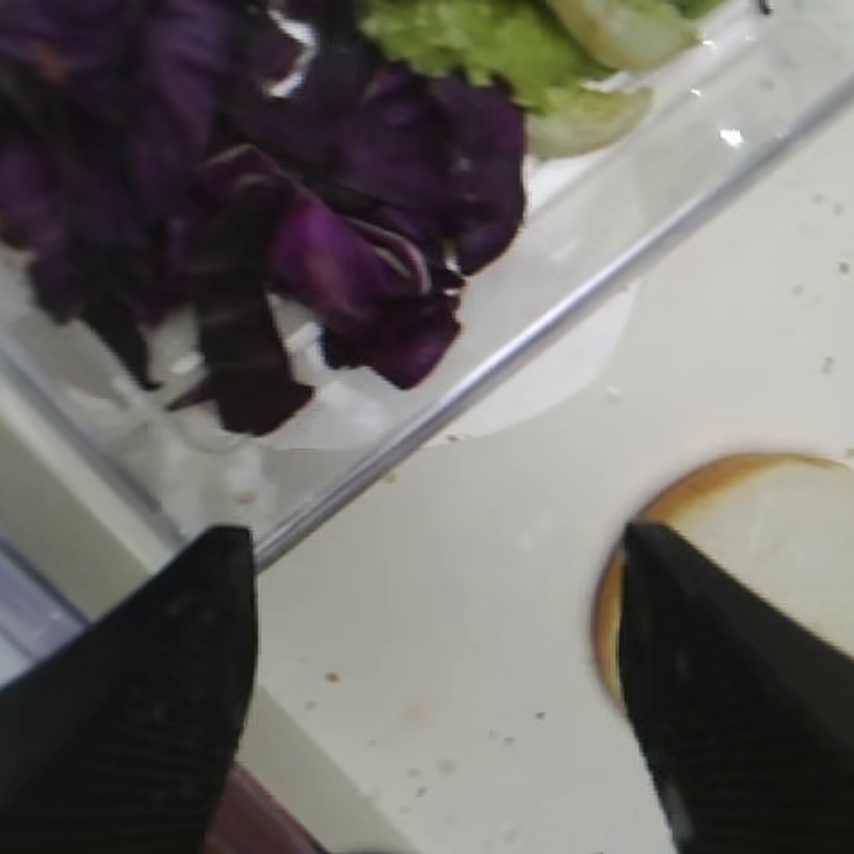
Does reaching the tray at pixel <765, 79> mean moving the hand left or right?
Right

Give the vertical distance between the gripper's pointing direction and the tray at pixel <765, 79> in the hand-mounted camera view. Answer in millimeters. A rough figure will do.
Up: 62 mm

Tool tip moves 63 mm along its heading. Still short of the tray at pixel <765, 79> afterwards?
Yes

